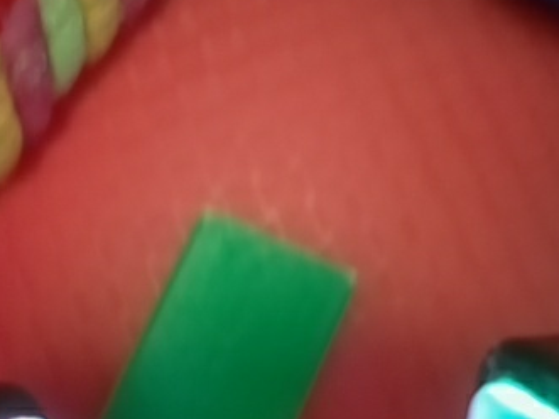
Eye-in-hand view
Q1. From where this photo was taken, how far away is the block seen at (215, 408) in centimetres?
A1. Approximately 10.4 cm

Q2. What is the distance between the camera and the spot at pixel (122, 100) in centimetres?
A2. Approximately 11.7 cm

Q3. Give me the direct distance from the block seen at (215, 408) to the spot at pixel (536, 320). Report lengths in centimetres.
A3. Approximately 6.8 cm

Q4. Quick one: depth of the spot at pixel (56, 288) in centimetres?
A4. Approximately 11.2 cm

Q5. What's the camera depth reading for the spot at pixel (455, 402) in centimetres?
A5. Approximately 11.1 cm

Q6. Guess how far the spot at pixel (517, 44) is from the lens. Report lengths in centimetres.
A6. Approximately 12.1 cm

